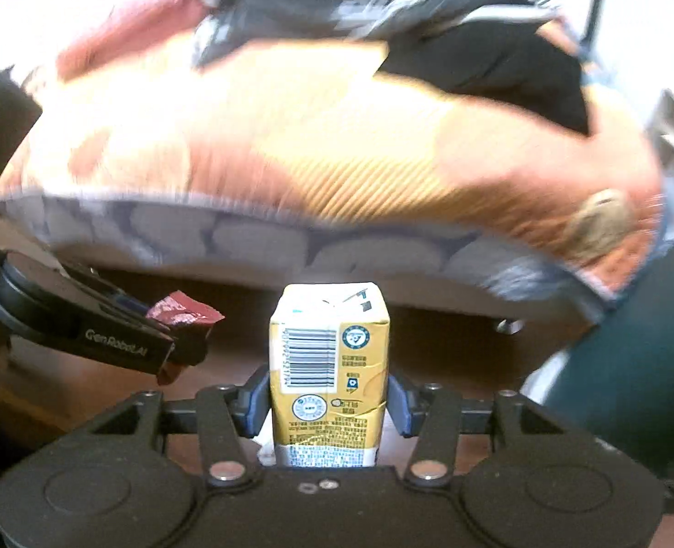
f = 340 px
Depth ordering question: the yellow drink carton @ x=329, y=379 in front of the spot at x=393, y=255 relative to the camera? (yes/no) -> yes
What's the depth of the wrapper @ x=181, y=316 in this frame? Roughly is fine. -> 19 cm
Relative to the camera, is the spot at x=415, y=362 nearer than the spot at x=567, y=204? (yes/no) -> no
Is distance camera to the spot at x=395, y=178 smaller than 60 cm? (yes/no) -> yes
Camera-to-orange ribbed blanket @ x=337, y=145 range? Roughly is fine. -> 27 cm
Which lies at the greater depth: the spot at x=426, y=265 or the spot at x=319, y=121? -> the spot at x=426, y=265
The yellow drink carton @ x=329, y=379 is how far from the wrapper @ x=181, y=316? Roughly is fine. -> 12 cm
